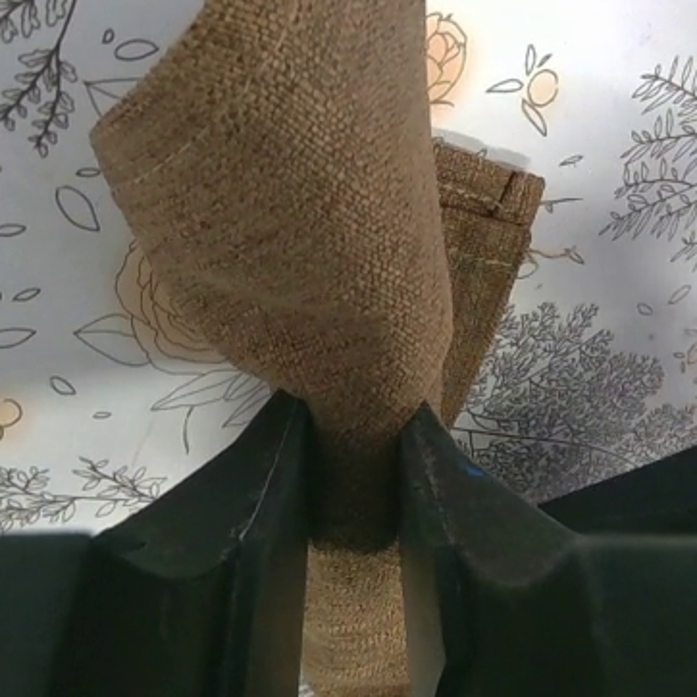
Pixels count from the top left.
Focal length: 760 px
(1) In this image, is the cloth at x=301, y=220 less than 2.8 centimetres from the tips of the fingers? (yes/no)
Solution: no
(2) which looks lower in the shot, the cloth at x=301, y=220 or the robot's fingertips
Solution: the robot's fingertips
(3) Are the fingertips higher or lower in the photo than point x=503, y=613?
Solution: higher
